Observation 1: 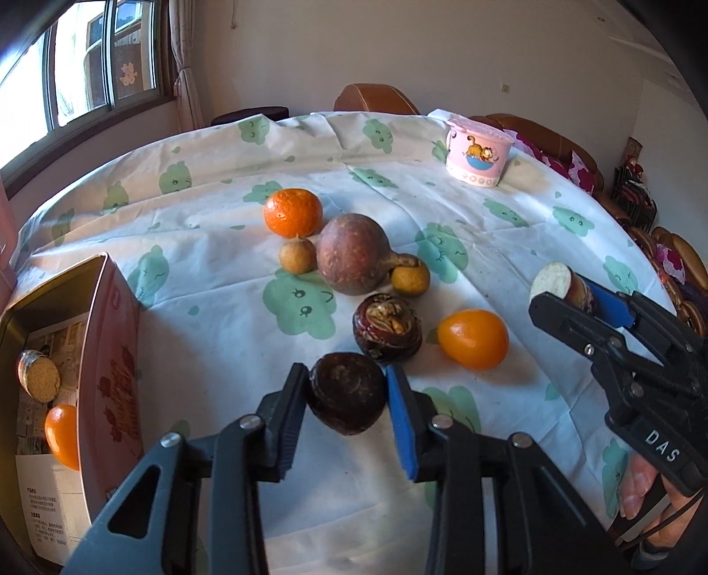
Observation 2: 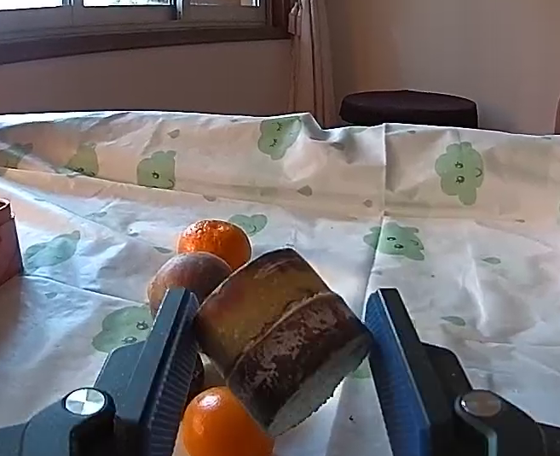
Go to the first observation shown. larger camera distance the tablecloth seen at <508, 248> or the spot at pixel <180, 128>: The spot at pixel <180, 128>.
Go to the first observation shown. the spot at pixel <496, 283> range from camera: 19 centimeters.
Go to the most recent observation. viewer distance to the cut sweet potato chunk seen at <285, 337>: 10 centimeters.
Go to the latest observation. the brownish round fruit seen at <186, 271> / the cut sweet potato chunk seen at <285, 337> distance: 15 centimeters.
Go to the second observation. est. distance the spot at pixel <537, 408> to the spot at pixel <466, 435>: 17 centimeters.
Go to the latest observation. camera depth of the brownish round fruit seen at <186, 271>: 25 centimeters.
